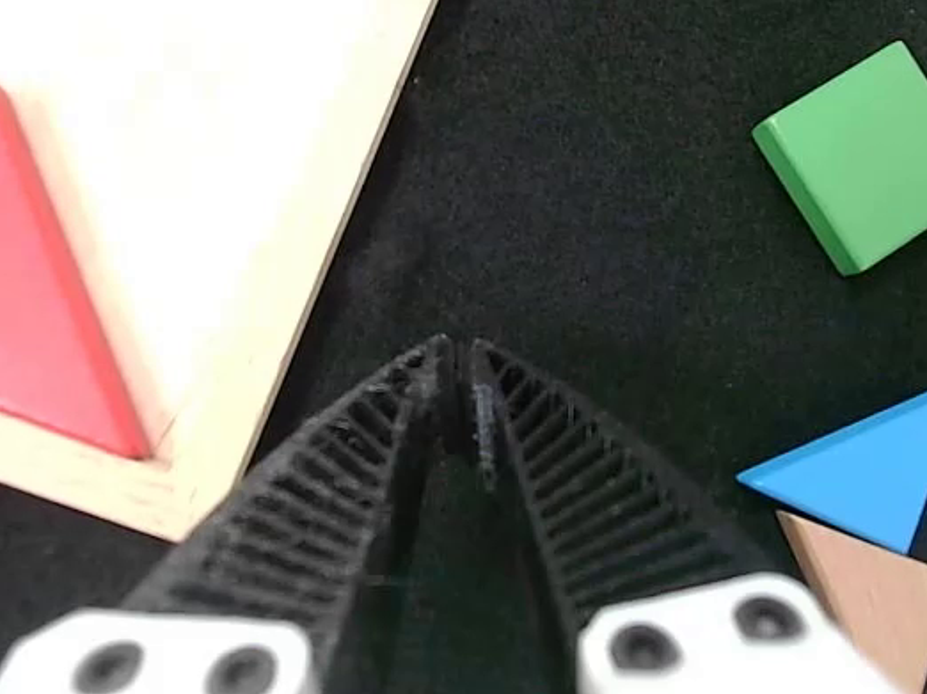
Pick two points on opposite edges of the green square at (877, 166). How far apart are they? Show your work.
Real span: about 3.5 cm
Edges: (824, 84), (919, 232)
Apparent span = sqrt((919 - 824)^2 + (232 - 84)^2) = 176 px
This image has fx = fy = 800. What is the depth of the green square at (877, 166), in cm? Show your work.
Distance = focal length * real span / apparent span = 800 * 3.5 / 176 = 15.9 cm
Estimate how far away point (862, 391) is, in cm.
16.4
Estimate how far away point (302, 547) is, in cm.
9.0
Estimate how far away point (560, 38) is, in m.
0.165
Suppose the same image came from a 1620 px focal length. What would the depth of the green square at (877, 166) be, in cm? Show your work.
Distance = focal length * real span / apparent span = 1620 * 3.5 / 176 = 32.2 cm
